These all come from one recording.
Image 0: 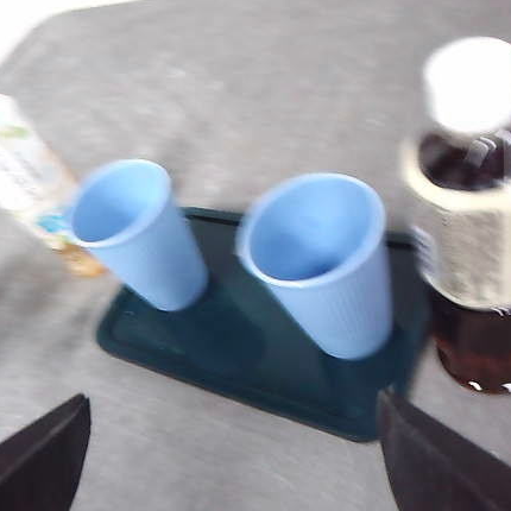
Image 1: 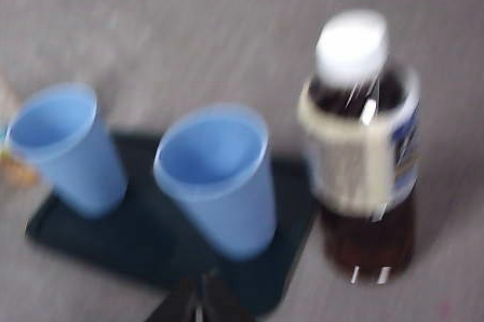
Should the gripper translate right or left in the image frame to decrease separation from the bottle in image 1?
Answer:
right
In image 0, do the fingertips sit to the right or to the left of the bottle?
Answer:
left
